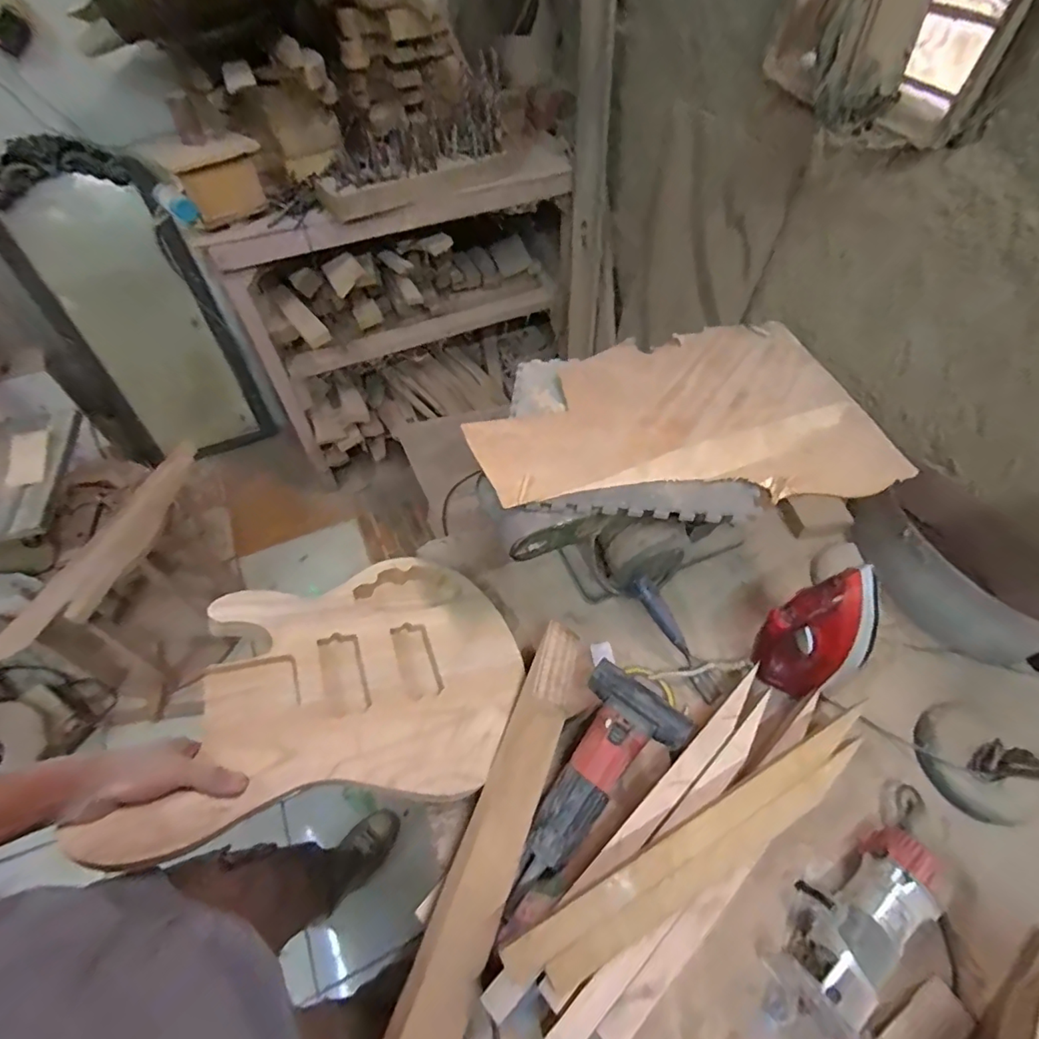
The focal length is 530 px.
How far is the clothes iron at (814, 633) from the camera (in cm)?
68.3
